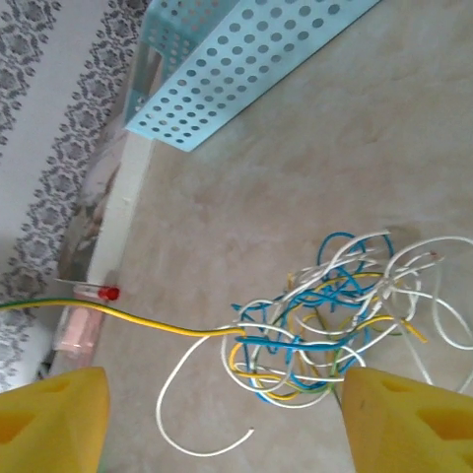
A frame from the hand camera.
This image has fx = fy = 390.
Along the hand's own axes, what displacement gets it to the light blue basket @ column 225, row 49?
Right 0.2 centimeters, up 7.6 centimeters and forward 29.0 centimeters.
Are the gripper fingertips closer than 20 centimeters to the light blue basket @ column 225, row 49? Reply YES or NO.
NO.
